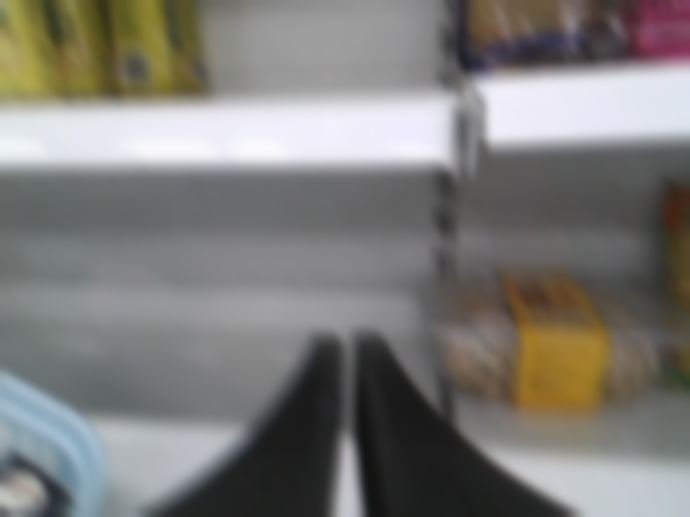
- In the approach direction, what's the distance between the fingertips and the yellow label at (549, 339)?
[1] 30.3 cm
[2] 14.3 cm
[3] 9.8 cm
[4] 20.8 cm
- [1]
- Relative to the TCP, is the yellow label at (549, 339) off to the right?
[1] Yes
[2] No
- [1]
